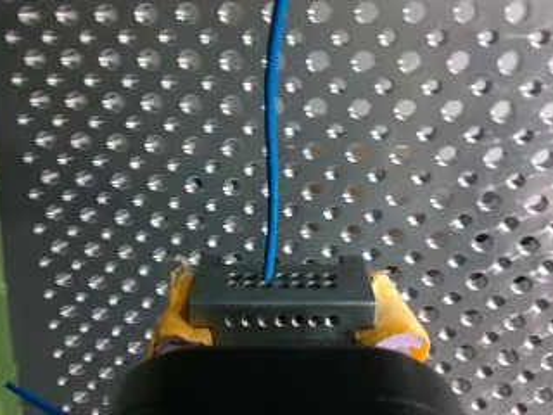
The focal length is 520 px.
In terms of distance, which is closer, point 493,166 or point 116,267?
point 493,166

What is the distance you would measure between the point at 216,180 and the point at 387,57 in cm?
9.9

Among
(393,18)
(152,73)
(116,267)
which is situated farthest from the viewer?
(116,267)

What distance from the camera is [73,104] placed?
0.26 metres

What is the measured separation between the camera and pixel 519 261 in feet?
0.80

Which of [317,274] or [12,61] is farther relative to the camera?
[12,61]

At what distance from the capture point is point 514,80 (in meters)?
0.22

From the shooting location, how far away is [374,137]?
23.9cm

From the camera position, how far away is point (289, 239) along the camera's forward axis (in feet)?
0.86

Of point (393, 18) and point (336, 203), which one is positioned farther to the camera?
point (336, 203)

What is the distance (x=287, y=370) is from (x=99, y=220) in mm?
222

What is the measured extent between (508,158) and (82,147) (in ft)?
0.67

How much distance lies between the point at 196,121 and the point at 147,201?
51 mm

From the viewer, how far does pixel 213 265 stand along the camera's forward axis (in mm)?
129

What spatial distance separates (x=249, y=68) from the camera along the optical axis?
0.24 metres

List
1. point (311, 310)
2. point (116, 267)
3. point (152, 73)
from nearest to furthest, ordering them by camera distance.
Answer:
point (311, 310)
point (152, 73)
point (116, 267)

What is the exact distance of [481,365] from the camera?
264 mm

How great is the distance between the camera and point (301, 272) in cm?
12.5

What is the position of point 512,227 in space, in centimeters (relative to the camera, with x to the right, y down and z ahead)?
(10.8, 0.9, 24.0)

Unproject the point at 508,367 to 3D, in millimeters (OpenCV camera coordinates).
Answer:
(117, 80, 261)

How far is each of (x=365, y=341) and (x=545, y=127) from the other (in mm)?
159

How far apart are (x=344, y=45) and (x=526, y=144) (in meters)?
0.09

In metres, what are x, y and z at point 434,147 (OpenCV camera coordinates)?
(0.071, -0.027, 0.235)
